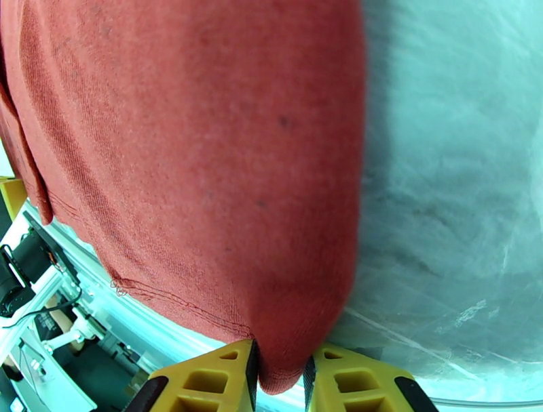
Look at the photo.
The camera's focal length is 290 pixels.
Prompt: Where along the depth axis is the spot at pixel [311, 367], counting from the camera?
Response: ~7.5 cm

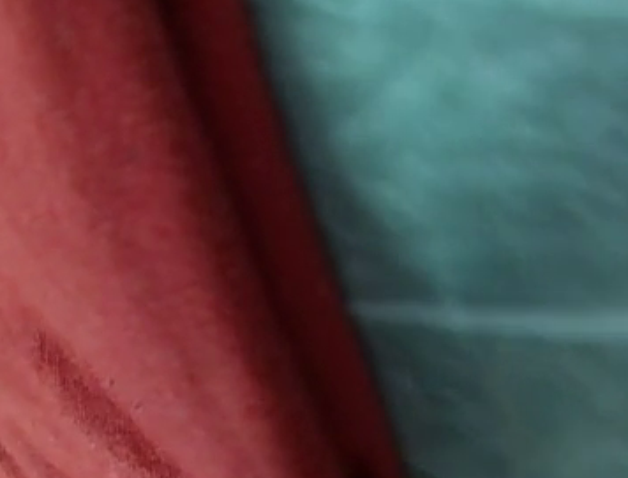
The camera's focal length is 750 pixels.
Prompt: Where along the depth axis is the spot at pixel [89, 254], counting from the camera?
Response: ~8.3 cm

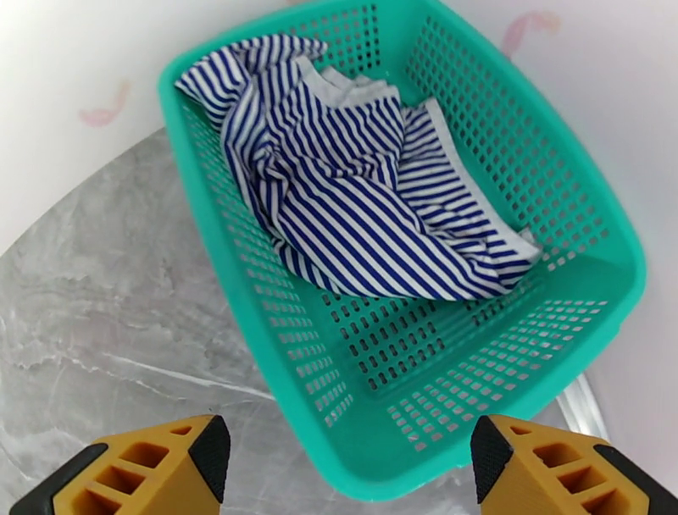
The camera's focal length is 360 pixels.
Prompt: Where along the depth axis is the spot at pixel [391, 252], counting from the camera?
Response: ~25.6 cm

